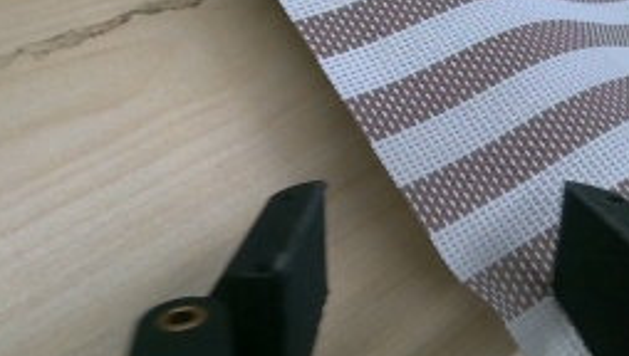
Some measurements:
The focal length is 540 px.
The distance between the lens and pixel column 479, row 40 is 138 mm.
From pixel column 293, row 154 to pixel column 412, row 58 it is 40 mm.
When pixel column 494, row 315 and pixel column 120, row 16 are compared by camera distance, the farther is pixel column 120, row 16.
The scene depth at pixel column 127, row 305 is 120 mm.
Between pixel column 494, row 315 and pixel column 120, row 16, the distance is 128 mm.
From where the picture was taken, pixel column 350, row 233 is about 134 mm away.
